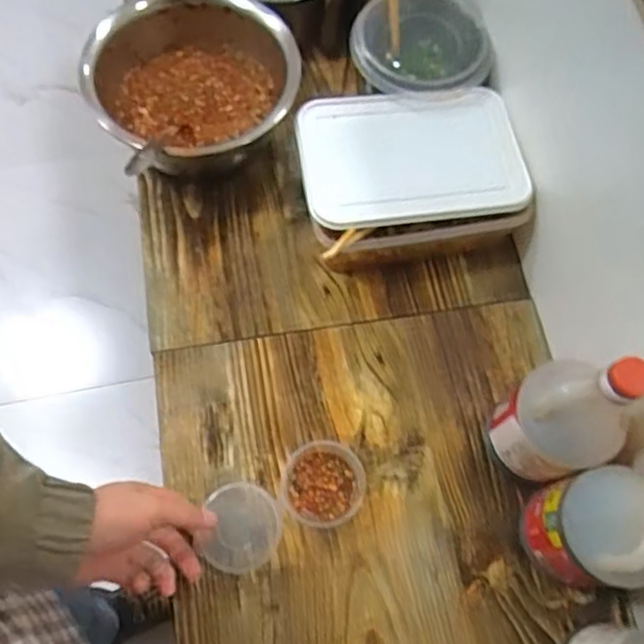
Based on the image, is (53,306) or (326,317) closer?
(326,317)

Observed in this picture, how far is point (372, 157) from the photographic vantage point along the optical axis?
2.154 ft

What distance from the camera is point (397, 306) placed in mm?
682

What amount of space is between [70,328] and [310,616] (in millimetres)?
1151

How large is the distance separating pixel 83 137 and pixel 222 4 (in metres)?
1.02

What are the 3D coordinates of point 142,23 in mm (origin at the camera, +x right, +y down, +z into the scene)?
(-196, -326, 705)

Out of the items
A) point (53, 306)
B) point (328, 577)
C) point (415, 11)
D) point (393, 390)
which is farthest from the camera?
point (53, 306)

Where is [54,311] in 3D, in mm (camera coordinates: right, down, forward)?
(-627, -24, 1516)

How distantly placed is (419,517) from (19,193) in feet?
4.58

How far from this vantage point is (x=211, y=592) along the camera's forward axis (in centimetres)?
57.2

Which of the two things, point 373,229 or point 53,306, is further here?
point 53,306

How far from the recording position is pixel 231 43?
0.75 m

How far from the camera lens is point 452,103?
676mm

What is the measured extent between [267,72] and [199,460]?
45.1 centimetres

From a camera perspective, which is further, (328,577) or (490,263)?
(490,263)

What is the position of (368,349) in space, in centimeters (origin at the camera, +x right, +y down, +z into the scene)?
(4.8, 2.9, 66.1)

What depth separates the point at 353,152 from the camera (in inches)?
25.89

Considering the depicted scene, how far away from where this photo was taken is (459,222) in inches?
24.85

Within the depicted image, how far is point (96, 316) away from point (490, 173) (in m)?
1.13

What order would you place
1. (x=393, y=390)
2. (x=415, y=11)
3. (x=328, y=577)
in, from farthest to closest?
(x=415, y=11) → (x=393, y=390) → (x=328, y=577)

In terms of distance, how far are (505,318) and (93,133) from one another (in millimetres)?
1293

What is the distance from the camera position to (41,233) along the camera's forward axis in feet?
5.07

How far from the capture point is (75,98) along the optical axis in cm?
168.5
